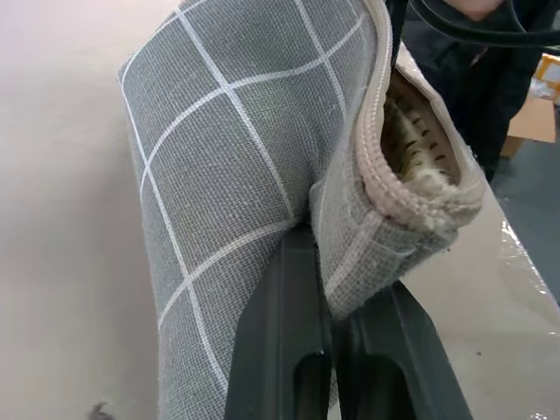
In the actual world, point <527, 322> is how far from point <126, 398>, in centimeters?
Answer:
The estimated distance from point <126, 398> to point <527, 322> is 14.3 centimeters.
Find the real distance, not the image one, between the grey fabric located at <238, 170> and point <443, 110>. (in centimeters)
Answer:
Measured in 3D, the distance from the grey fabric located at <238, 170> to point <443, 110> is 4.9 centimeters.
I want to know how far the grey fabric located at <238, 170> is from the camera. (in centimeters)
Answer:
Looking through the camera, the grey fabric located at <238, 170> is about 9.4 centimeters away.
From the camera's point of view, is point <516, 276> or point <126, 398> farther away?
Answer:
Of point <126, 398> and point <516, 276>, the more distant from the viewpoint is point <516, 276>.
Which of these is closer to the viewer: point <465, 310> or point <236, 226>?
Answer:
For point <465, 310> versus point <236, 226>, closer to the camera is point <236, 226>.
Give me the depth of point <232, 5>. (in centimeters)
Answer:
The camera's distance to point <232, 5> comes out to 10.6 centimeters.
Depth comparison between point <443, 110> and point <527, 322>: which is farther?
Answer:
Of point <443, 110> and point <527, 322>, the more distant from the viewpoint is point <527, 322>.
